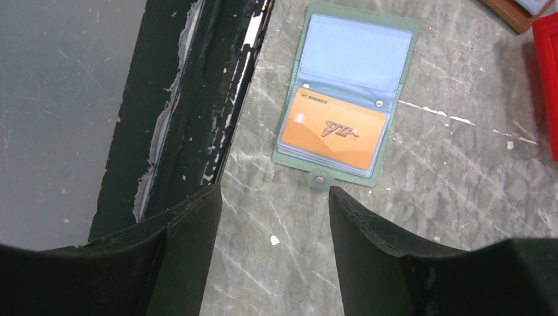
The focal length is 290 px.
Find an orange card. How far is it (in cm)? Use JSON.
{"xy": [333, 128], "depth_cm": 26.7}
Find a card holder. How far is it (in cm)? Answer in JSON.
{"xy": [357, 42], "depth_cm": 26.2}
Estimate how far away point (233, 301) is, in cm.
30.6
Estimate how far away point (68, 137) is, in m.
0.307
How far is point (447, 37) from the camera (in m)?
0.264
